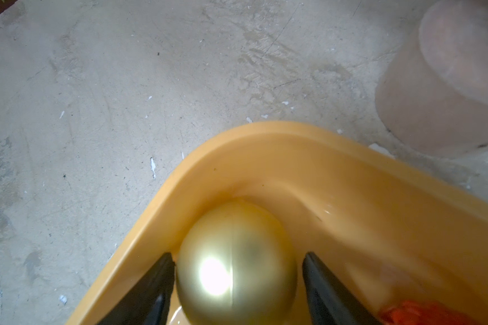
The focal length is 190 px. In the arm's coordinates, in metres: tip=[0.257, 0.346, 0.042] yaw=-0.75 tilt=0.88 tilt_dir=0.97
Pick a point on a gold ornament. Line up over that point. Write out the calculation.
Gold ornament: at (236, 279)
Going straight down, the gripper lands at: (238, 263)
Gap right in the image ≈ 0.003 m
Gap up in the image ≈ -0.004 m
Image right, in the arm's axes = (cos(yaw), sin(yaw)) = (cos(-0.75), sin(-0.75)) = (0.732, -0.682)
Image up, in the arm's axes = (-sin(yaw), cos(yaw)) = (0.682, 0.732)
Move = gap right · image right + gap up · image up = 0.003 · (0.732, -0.682) + (-0.004) · (0.682, 0.732) = (-0.001, -0.005) m
Target = tip + move = (0.257, 0.346) + (-0.001, -0.005) = (0.256, 0.341) m
Distance to move = √((-0.001)² + (-0.005)²) = 0.005 m
Lined up before moving (within 0.02 m)? 0.005 < 0.02, so yes
